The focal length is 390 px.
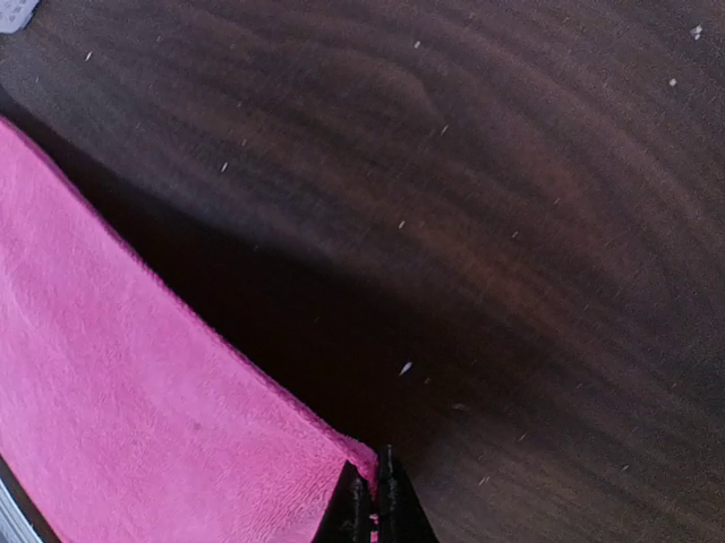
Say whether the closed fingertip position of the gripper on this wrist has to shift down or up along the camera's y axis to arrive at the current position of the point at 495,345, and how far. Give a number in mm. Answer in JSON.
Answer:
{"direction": "up", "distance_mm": 29}

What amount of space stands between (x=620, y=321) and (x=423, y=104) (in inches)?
4.10

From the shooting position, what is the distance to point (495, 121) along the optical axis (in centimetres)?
12.3

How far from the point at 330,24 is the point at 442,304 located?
0.400ft

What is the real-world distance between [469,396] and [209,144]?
0.14m

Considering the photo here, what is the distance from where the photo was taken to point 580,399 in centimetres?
11.6

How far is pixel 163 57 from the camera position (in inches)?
6.29

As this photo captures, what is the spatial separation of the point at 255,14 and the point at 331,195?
0.331 feet

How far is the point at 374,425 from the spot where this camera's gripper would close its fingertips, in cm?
4.1

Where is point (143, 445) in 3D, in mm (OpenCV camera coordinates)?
(-110, 86, 152)

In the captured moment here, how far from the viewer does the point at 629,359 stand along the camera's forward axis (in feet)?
0.36

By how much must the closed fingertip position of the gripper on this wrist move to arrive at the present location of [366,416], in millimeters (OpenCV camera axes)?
(-2, -1, 42)

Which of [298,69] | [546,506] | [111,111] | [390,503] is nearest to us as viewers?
[390,503]

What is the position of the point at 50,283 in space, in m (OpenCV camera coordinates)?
(-0.175, 0.008, 0.161)

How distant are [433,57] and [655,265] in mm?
111

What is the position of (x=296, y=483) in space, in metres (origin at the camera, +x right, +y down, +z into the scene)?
(-0.029, 0.086, 0.135)

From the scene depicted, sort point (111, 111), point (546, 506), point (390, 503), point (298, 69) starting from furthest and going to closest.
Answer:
point (111, 111), point (298, 69), point (546, 506), point (390, 503)

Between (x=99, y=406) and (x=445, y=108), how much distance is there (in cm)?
21.2

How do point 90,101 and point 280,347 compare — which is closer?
point 280,347

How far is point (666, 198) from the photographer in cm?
10.8

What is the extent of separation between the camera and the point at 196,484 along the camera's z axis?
14.7cm

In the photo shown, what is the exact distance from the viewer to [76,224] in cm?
15.9

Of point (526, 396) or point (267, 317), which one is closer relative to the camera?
point (526, 396)

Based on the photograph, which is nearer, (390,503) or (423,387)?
(390,503)

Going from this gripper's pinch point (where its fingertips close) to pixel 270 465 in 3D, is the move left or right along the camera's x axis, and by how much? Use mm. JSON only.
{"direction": "left", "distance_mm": 42}

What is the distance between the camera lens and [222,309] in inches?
5.83

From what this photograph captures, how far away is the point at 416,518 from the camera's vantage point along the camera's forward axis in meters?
0.06
